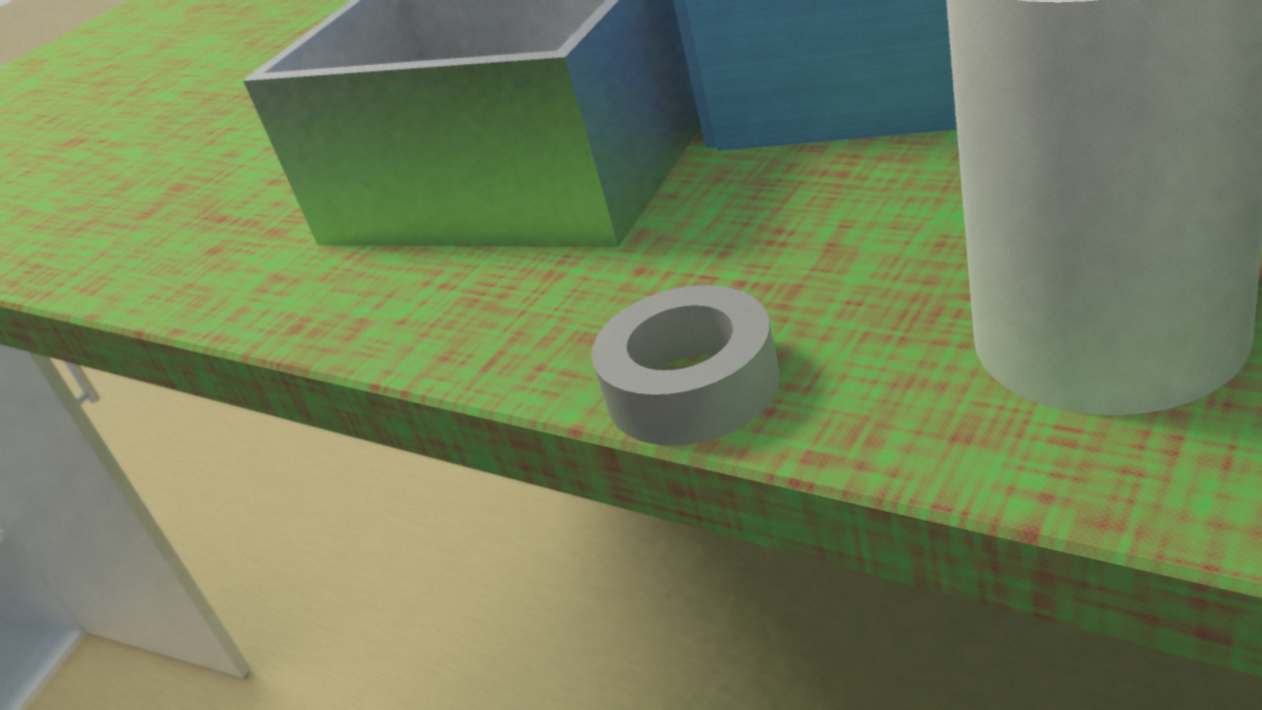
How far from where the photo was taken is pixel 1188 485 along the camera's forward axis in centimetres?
27.8

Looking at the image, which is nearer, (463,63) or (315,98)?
(463,63)

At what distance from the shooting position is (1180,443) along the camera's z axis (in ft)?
0.951

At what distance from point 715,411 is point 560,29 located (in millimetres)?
247

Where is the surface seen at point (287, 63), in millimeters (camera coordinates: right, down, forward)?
(-137, -116, 466)

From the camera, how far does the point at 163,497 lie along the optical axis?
1.595m

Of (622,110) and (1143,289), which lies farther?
(622,110)

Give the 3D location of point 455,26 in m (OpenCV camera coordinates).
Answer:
(-0.079, -0.149, 0.530)

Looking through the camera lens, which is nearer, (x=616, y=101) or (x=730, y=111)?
(x=616, y=101)

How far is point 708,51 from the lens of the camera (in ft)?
1.484

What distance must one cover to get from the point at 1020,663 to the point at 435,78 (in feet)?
2.841

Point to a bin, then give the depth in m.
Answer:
(479, 120), 0.421 m

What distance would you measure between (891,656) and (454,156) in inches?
32.41

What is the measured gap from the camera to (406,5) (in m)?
0.533

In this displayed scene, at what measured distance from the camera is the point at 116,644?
4.518ft

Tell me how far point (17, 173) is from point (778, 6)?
1.517 feet

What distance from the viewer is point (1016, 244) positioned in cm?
28.9

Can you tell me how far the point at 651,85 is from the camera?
1.486ft
